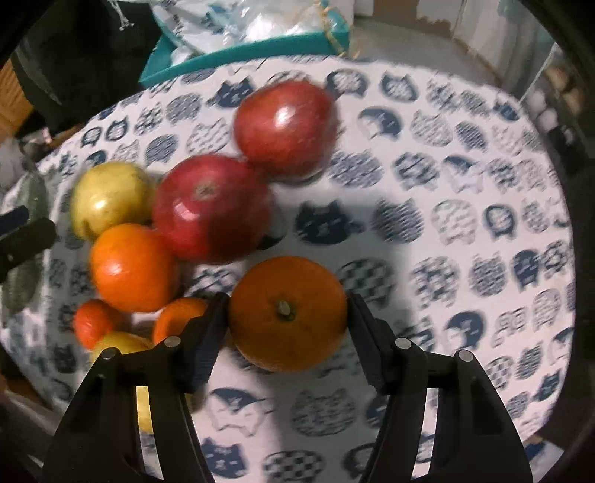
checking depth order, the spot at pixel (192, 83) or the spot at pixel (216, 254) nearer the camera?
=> spot at pixel (216, 254)
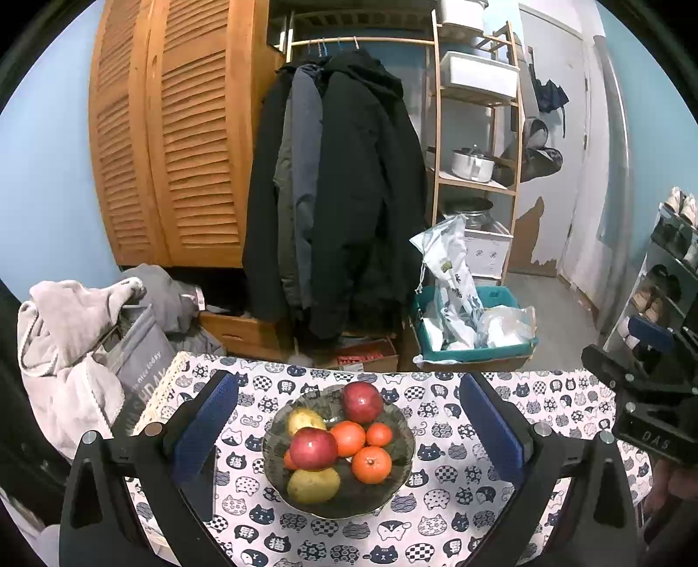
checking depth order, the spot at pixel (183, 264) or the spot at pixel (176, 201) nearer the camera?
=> spot at pixel (176, 201)
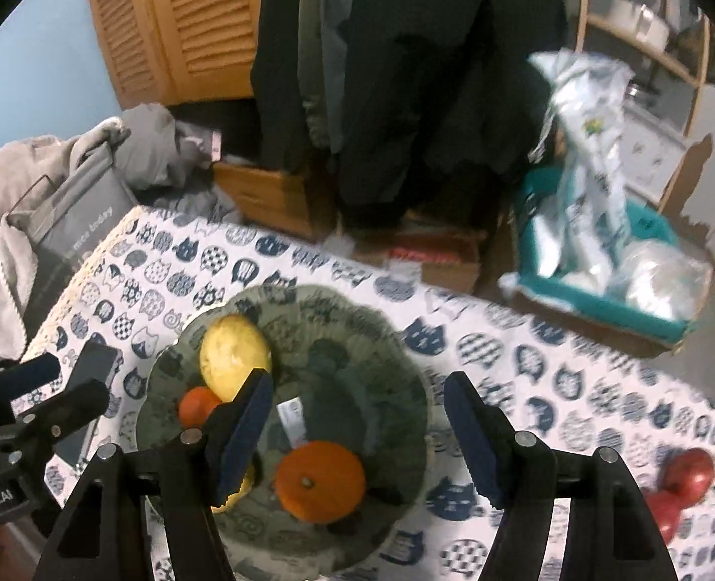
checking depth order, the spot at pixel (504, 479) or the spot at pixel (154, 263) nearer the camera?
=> spot at pixel (504, 479)
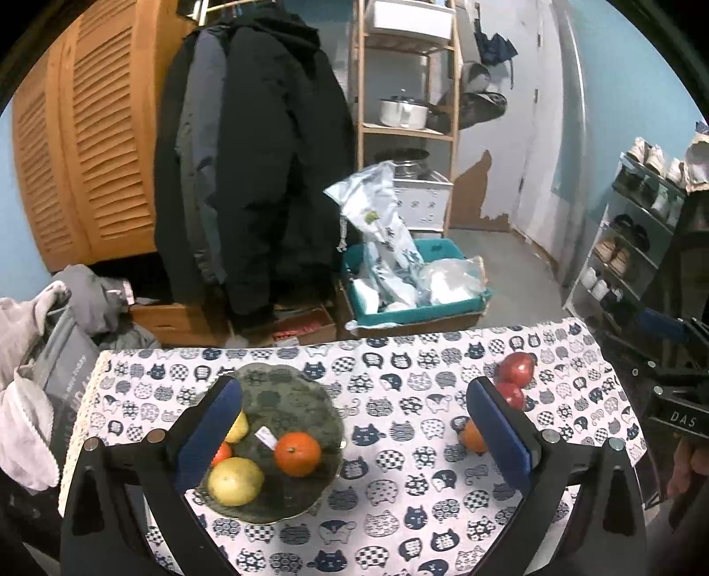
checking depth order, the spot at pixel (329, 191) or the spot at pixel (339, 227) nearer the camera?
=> spot at pixel (329, 191)
